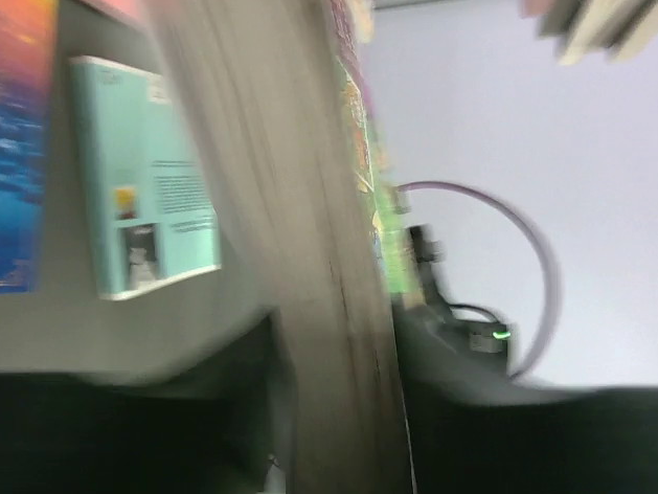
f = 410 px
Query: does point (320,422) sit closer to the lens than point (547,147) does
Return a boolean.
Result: True
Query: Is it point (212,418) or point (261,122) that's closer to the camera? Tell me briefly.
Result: Point (212,418) is closer to the camera.
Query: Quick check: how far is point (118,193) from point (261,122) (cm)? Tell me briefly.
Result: roughly 29.9cm
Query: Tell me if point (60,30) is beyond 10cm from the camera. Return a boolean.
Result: True
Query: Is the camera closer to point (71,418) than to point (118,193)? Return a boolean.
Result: True
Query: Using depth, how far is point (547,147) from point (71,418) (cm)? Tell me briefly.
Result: About 84.4cm apart.
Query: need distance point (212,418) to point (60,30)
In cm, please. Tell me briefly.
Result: It's about 37.1cm.
